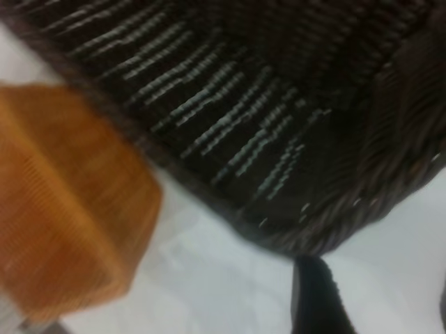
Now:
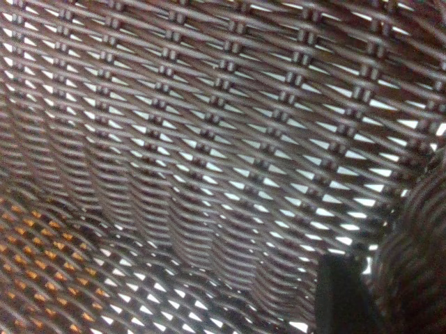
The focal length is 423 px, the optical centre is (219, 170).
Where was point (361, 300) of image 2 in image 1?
on the gripper
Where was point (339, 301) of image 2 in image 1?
on the gripper
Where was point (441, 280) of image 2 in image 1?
on the gripper
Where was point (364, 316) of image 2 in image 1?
on the gripper
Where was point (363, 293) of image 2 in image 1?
on the gripper
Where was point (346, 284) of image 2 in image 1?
on the gripper
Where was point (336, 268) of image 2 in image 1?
on the gripper
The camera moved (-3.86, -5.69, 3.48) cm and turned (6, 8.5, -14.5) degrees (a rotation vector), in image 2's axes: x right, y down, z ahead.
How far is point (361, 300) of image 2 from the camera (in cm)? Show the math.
In image 1: it moves with the camera, so can't triangulate
Depth ≈ 9.7 cm
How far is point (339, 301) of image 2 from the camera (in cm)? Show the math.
In image 1: it moves with the camera, so can't triangulate
Depth ≈ 9.7 cm
